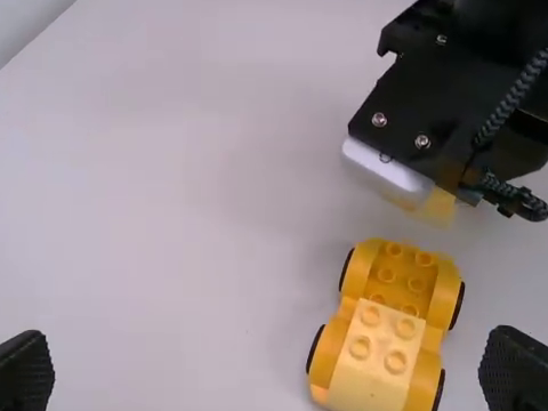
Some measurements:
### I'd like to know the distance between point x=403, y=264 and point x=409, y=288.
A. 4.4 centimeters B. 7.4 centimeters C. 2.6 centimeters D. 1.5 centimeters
D. 1.5 centimeters

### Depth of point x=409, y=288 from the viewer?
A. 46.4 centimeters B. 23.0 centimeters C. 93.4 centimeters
B. 23.0 centimeters

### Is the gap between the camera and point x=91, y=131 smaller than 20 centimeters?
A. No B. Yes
A. No

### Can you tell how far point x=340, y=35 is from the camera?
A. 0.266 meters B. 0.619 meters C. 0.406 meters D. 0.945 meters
C. 0.406 meters

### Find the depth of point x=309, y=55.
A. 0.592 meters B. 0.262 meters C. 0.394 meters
C. 0.394 meters

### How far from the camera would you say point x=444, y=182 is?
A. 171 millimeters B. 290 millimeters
A. 171 millimeters

